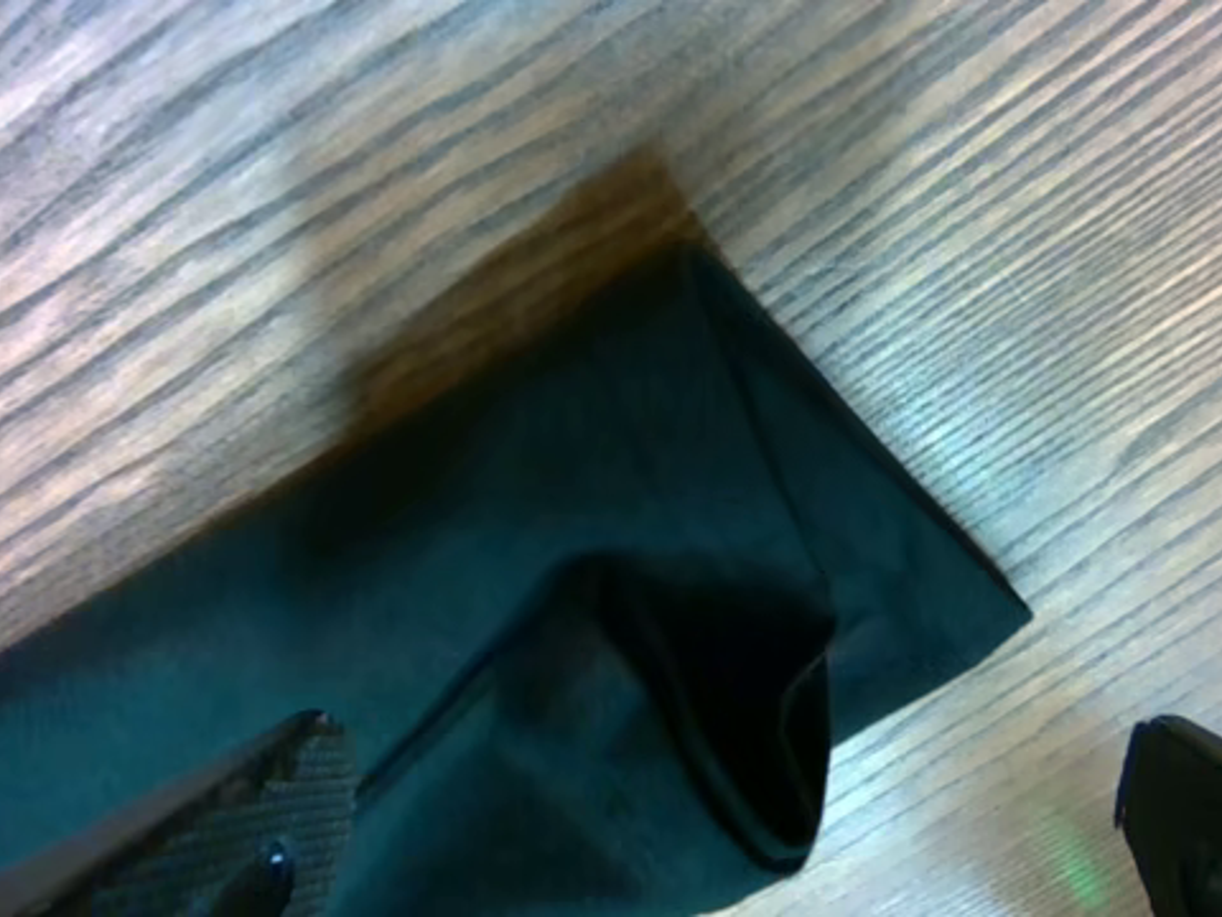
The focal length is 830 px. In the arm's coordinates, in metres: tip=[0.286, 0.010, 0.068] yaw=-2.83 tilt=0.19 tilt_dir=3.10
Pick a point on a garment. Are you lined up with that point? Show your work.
Garment: pixel (622, 582)
Where the gripper would land: (673, 469)
Offset right in the picture ≈ -0.011 m
Offset up in the picture ≈ -0.026 m
Picture right, in the arm's axes = (cos(yaw), sin(yaw)) = (cos(-2.83), sin(-2.83)) = (-0.952, -0.307)
Picture up, in the arm's axes = (-sin(yaw), cos(yaw)) = (0.307, -0.952)
Move = offset right × picture right + offset up × picture up = -0.011 × (-0.952, -0.307) + (-0.026) × (0.307, -0.952) = (0.002, 0.028) m
Target = tip + move = (0.286, 0.010) + (0.002, 0.028) = (0.288, 0.038) m
Distance to move = √(0.002² + 0.028²) = 0.028 m
Lined up (within 0.02 m)? 0.028 ≥ 0.02, so no
